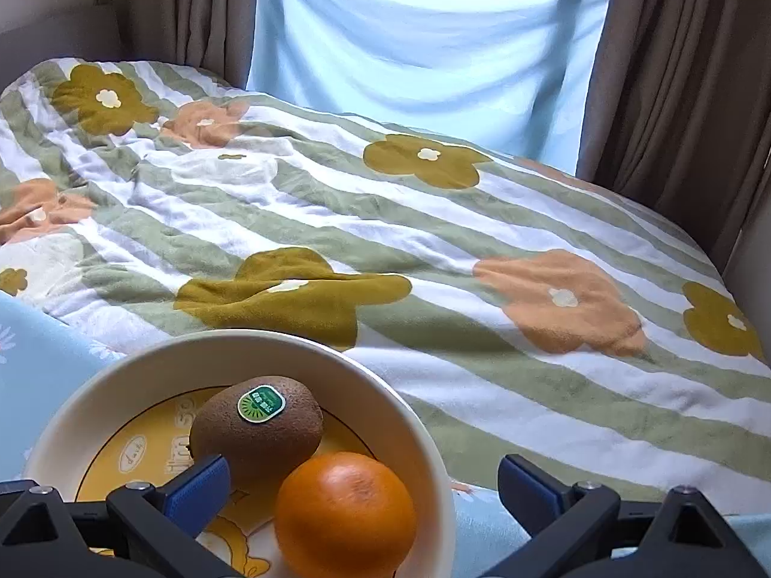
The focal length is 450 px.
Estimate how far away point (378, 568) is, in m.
0.154
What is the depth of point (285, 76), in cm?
130.8
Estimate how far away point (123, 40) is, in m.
1.136
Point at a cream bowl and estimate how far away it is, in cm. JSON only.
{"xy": [416, 441], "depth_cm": 20.1}
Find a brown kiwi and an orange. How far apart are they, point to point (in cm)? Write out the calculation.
Brown kiwi: at (257, 426), depth ≈ 19.1 cm
Orange: at (345, 516), depth ≈ 15.5 cm
Offset in the image plane ≈ 4.8 cm
Depth offset = 19.1 - 15.5 = 3.6 cm
Total distance = √(offset in the image plane² + depth offset²) = √(4.8² + 3.6²) = 6.0 cm
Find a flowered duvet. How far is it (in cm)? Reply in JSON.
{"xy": [416, 226], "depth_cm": 73.1}
